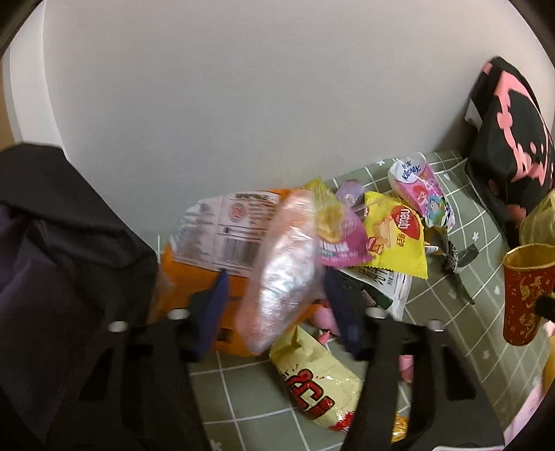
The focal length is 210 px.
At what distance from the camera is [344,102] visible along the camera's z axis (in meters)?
0.19

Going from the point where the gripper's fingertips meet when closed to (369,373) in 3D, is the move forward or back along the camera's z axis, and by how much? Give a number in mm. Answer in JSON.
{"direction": "back", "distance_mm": 84}

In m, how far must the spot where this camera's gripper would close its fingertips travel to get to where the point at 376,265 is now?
0.08

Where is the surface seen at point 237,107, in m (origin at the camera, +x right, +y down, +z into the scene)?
(-0.034, -0.103, 0.170)

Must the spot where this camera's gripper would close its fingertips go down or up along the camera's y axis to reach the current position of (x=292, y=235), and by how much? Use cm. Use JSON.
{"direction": "up", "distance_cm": 2.8}

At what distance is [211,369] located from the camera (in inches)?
5.53

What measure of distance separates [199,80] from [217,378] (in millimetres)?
248

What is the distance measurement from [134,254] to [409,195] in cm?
27.4

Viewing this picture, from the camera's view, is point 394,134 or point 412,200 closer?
point 412,200

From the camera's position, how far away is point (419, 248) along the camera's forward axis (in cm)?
15.2

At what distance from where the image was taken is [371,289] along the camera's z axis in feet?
0.52

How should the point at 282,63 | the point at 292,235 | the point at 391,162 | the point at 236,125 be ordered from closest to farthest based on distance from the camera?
the point at 292,235 < the point at 282,63 < the point at 236,125 < the point at 391,162

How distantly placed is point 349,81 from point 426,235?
181 mm

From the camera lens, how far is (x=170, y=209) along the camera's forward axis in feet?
0.73

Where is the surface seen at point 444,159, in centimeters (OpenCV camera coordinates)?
(26.1, -9.7, 24.1)

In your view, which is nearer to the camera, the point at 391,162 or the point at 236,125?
the point at 236,125

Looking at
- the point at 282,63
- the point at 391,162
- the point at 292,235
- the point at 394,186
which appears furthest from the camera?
the point at 391,162

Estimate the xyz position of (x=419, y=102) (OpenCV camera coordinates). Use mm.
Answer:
(185, -153, 195)

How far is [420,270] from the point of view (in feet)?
0.44

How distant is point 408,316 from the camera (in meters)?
0.17

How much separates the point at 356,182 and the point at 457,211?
149 millimetres

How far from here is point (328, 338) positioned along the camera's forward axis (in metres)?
0.15

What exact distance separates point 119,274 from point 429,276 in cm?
31.4

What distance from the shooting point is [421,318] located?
0.16m

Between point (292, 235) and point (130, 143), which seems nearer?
point (292, 235)

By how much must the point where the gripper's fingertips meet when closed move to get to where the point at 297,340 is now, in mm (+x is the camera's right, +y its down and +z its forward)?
(16, 48, 2)

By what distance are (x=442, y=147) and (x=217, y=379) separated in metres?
0.43
